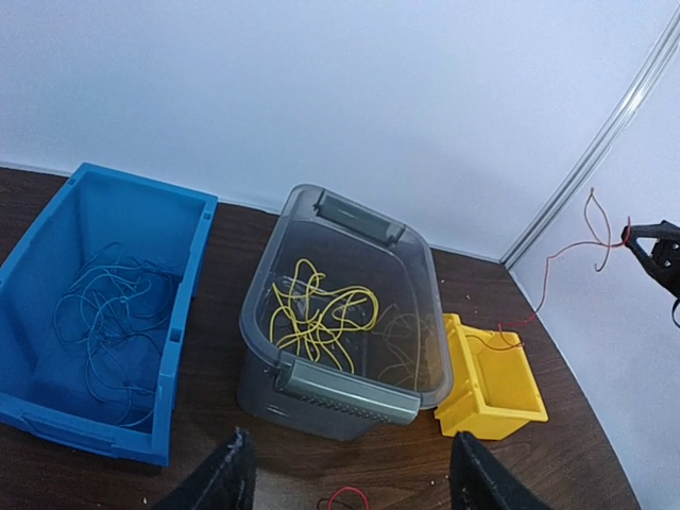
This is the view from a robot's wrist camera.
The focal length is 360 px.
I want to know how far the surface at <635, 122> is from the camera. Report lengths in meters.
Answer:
0.577
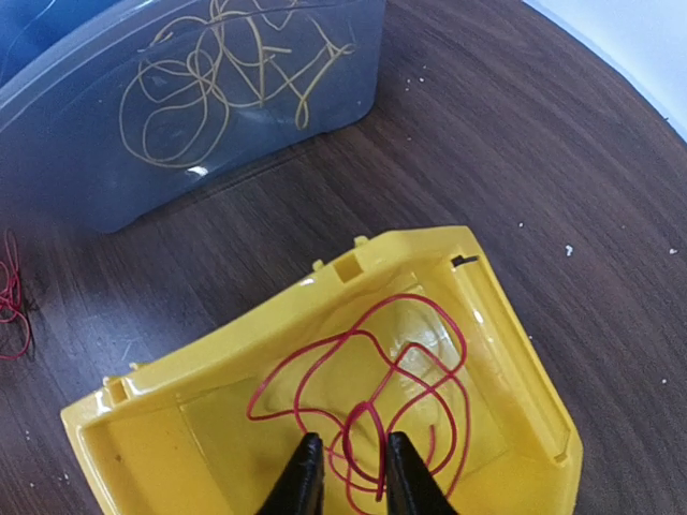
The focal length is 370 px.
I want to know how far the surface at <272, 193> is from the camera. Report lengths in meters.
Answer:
0.198
